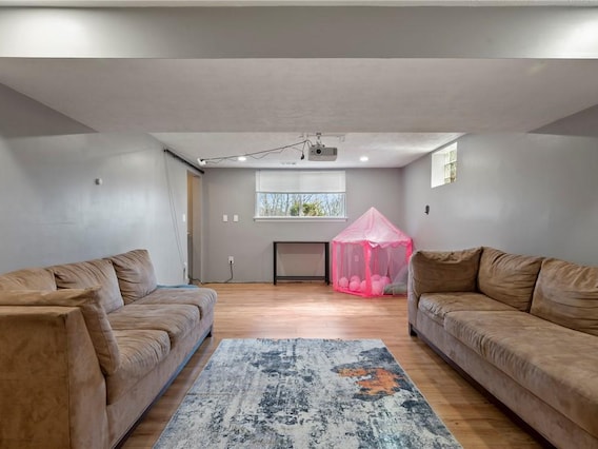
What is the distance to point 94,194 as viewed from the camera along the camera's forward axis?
2.88 m

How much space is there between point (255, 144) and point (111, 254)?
2.22 m

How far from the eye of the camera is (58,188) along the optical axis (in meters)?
2.42

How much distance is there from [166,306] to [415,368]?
2035 millimetres

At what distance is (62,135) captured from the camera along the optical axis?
8.15ft

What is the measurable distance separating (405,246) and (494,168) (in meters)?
2.24

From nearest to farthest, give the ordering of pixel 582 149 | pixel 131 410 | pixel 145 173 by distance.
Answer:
1. pixel 131 410
2. pixel 582 149
3. pixel 145 173

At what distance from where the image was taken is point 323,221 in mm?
6386

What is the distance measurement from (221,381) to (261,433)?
695 millimetres

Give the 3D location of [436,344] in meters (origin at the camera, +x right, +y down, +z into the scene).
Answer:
(1.14, 0.99, 2.76)

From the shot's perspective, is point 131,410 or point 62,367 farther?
point 131,410

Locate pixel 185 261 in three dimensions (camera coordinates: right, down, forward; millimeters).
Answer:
(-1850, 611, 5390)

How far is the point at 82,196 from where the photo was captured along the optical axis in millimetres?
2708

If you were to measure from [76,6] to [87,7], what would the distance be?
58mm

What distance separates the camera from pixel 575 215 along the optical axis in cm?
250

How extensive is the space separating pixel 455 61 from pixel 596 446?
1.80 metres

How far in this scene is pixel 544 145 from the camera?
2.82 metres

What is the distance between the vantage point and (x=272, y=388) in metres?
2.28

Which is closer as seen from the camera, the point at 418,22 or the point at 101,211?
the point at 418,22

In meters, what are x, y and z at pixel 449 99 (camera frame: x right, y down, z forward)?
(1.01, -0.84, 2.24)

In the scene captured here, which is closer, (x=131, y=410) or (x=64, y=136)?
(x=131, y=410)

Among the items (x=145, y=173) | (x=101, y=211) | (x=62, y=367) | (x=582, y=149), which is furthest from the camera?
(x=145, y=173)

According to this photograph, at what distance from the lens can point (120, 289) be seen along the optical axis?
2781 millimetres
